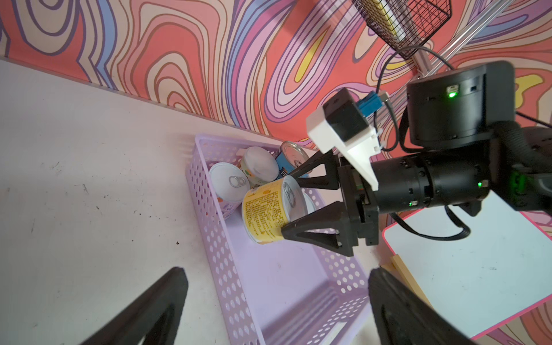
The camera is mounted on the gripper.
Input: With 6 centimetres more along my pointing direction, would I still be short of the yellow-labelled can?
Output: yes
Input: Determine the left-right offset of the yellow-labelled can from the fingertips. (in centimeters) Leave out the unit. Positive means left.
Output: +1.8
